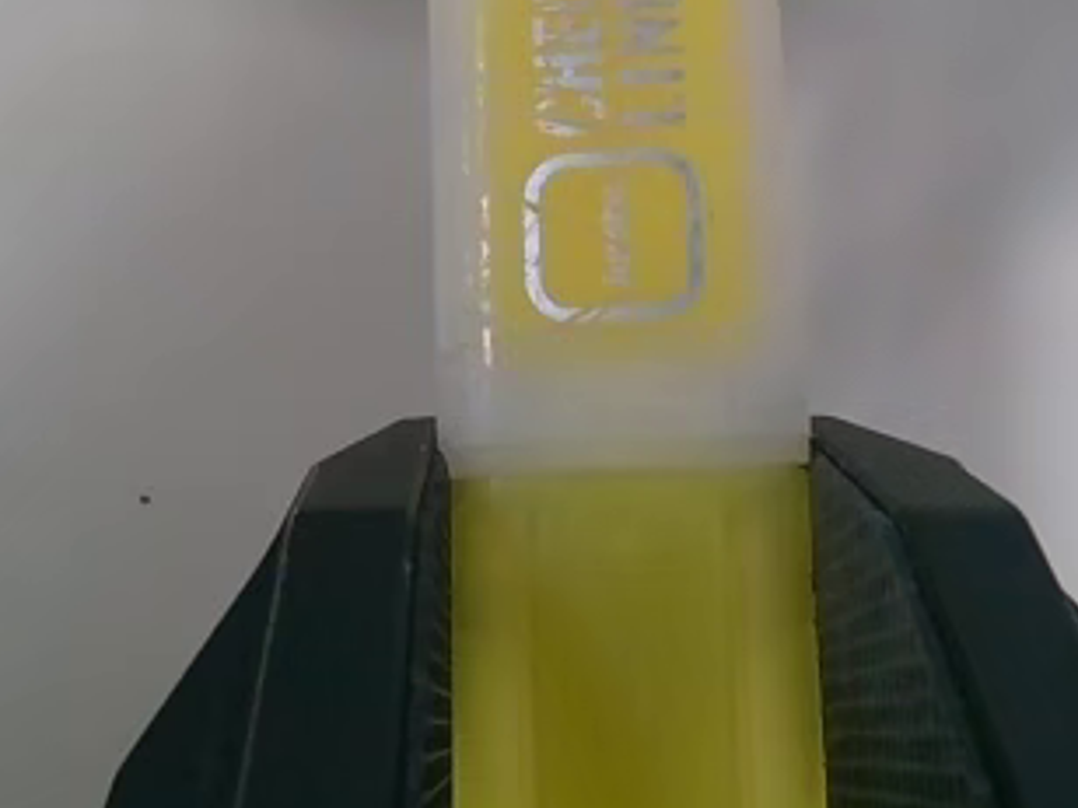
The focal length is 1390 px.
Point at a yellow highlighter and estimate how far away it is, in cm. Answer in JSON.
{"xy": [624, 410], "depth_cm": 8.8}
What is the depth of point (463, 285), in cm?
9.1
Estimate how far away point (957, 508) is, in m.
0.077
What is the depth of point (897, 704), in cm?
7.1
